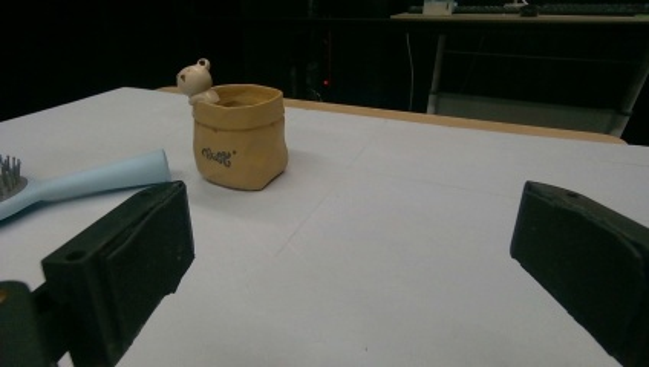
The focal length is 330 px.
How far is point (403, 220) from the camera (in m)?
0.248
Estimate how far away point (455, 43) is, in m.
1.499
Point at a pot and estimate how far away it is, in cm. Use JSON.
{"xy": [238, 136], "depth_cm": 26.5}
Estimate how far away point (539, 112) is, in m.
1.470
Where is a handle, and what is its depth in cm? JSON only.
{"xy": [84, 185], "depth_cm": 28.5}
